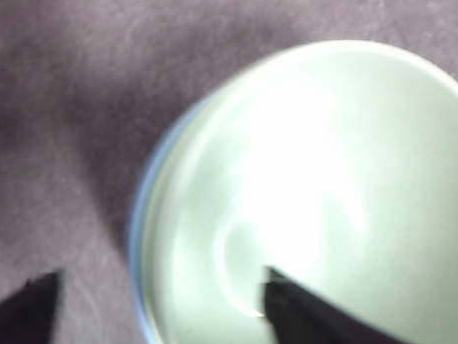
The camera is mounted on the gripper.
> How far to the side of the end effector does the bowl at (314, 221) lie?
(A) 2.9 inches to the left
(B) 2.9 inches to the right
B
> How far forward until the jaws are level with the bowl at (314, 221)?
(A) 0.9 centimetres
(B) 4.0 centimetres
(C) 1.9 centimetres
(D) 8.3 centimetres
D
